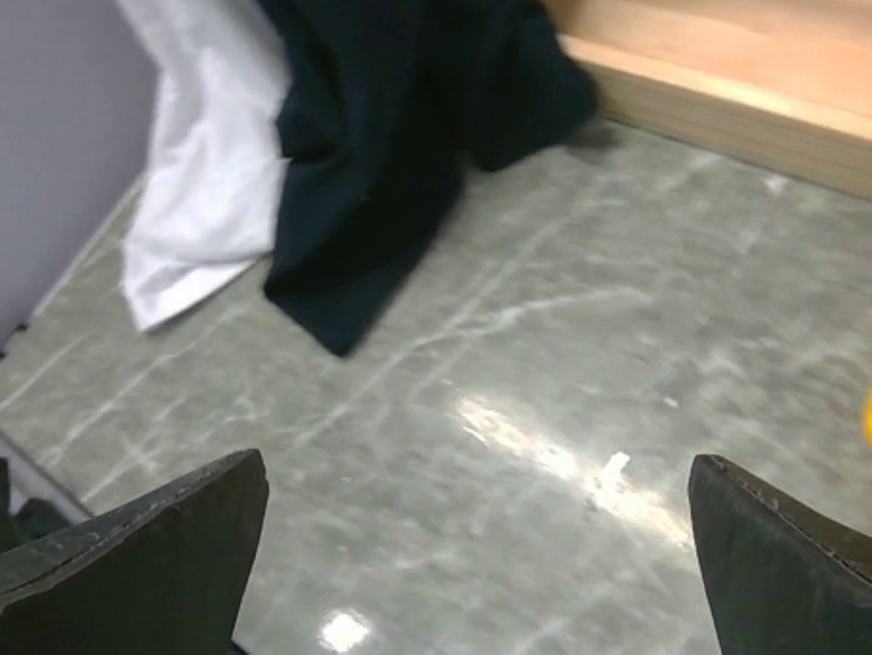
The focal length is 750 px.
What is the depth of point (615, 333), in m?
0.461
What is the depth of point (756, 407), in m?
0.417
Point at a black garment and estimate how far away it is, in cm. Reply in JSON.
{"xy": [422, 60], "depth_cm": 48.4}
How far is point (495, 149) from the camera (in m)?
0.528
